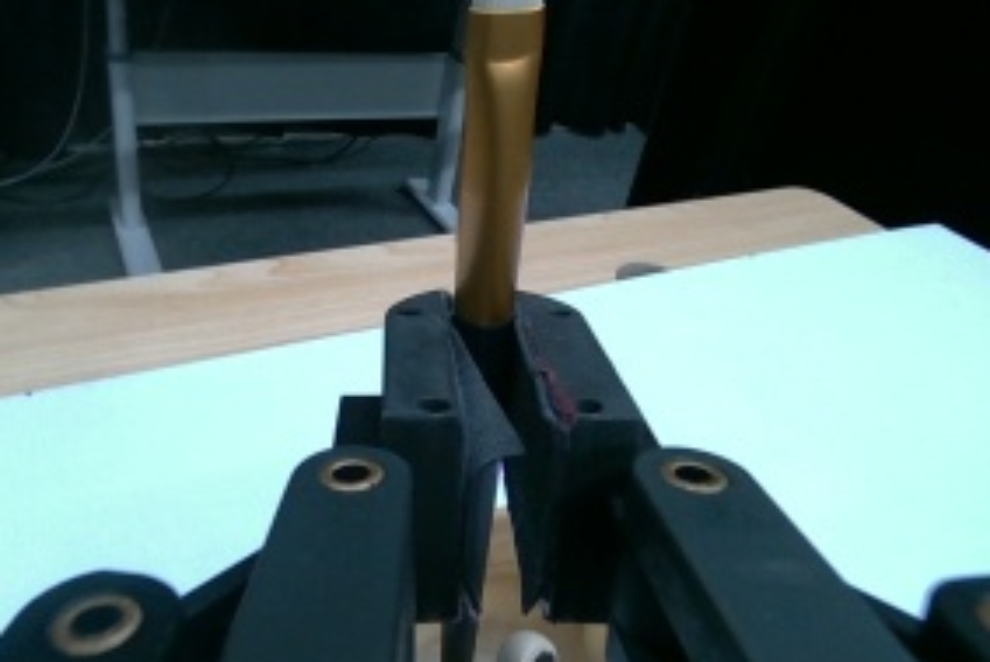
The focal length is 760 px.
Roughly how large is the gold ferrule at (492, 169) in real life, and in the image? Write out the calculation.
Real size: about 4.2 cm
Endpoints: (479, 324), (507, 13)
Size in the image = sqrt((507 - 479)^2 + (324 - 13)^2) = 312 px
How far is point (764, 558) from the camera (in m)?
0.060
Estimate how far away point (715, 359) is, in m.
0.372
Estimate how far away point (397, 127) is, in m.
2.086
